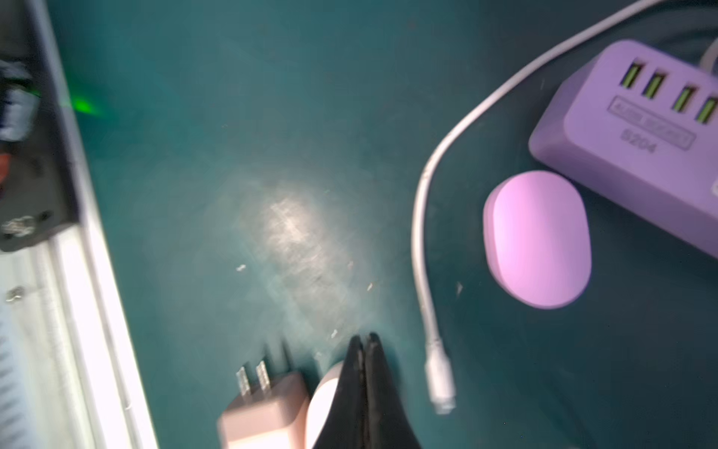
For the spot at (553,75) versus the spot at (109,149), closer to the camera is the spot at (553,75).
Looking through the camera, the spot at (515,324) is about 5.5 in away.
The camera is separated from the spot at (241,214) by 6.7 in.
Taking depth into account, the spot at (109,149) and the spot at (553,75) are 12.1 in apart.
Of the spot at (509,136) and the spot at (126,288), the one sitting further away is the spot at (126,288).
